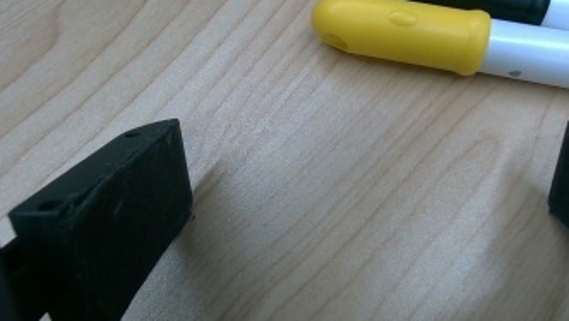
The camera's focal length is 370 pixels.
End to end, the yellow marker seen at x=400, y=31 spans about 46 millimeters.
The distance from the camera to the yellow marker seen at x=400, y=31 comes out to 97 millimeters.
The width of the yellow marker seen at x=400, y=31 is 16 millimeters.
